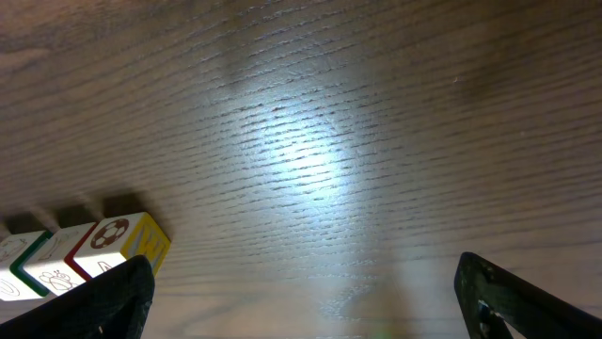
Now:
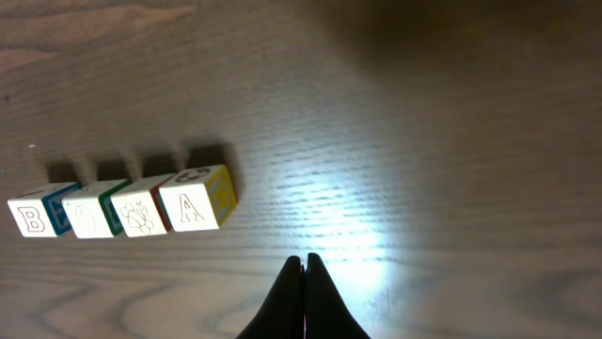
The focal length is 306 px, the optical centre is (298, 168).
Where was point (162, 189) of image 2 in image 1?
[77, 259]
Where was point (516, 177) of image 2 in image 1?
[447, 201]
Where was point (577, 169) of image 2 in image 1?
[504, 190]
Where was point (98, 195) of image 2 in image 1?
[9, 265]
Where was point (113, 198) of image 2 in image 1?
[26, 268]
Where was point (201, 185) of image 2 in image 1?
[118, 253]
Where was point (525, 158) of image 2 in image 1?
[454, 185]
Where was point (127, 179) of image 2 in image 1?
[43, 231]
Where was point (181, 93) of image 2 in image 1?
[68, 147]
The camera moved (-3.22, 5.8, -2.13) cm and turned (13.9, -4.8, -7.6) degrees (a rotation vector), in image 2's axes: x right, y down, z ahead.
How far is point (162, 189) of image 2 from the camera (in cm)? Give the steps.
Same point in image 1: (77, 259)
Lens distortion: small
Corrected for the turn = (77, 259) rotated by (-13.9, 4.8, 7.6) degrees = (81, 308)
Parallax in y = 308 - 189 = 119 px
Pixels from centre = 308 - 168 = 140 px
Depth = (focal length * move down - pixels from centre * move ahead) / parallax = (306 * 5.8 - 140 * (-2.13)) / 119 = (1774.8 - (-298.2)) / 119 = 2073 / 119 = 17.4 cm
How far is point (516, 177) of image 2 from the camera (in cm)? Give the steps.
Same point in image 1: (447, 201)
Lens distortion: small
Corrected for the turn = (447, 201) rotated by (-13.9, 4.8, 7.6) degrees = (480, 307)
Parallax in y = 307 - 177 = 130 px
Pixels from centre = 307 - 168 = 139 px
Depth = (focal length * move down - pixels from centre * move ahead) / parallax = (306 * 5.8 - 139 * (-2.13)) / 130 = (1774.8 - (-296.07)) / 130 = 2070.87 / 130 = 15.9 cm
